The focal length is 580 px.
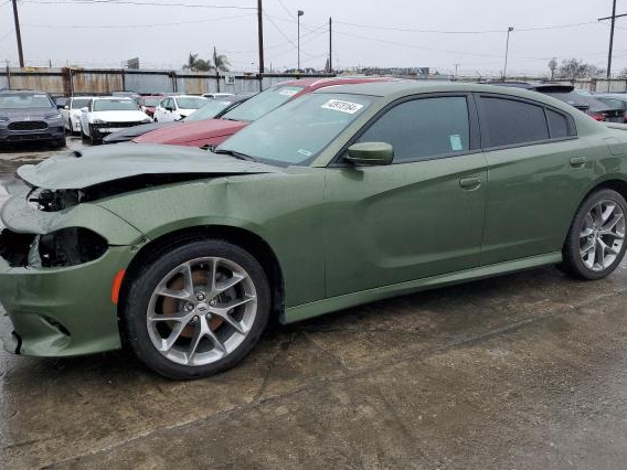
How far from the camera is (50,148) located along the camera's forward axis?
51.5 ft

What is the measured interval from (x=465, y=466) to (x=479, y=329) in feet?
4.72

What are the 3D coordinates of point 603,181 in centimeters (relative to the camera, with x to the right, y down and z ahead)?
(221, -41, 437)

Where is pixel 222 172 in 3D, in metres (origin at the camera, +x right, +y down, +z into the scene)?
(-0.48, -0.33, 3.08)

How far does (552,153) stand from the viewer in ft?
13.4

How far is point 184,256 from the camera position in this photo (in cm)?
288

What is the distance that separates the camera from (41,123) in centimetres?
1490

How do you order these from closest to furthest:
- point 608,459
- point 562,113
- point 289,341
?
point 608,459 < point 289,341 < point 562,113

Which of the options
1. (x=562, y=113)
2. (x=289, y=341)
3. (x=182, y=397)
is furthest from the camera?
(x=562, y=113)

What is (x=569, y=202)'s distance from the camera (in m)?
4.19

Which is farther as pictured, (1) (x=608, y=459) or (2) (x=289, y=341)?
(2) (x=289, y=341)

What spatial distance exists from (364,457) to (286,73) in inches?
1258

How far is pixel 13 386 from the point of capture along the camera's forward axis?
9.90 feet

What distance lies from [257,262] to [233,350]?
0.49 m

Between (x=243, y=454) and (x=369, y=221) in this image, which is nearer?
(x=243, y=454)

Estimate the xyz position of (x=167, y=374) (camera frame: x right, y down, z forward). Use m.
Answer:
(-0.75, 0.71, 2.98)

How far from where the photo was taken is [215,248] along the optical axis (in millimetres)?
2951

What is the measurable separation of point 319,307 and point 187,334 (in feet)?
2.47

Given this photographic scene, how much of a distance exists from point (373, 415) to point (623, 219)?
3.03m

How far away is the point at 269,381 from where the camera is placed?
3.07 m

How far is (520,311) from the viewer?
4.03m

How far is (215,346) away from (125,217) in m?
0.85
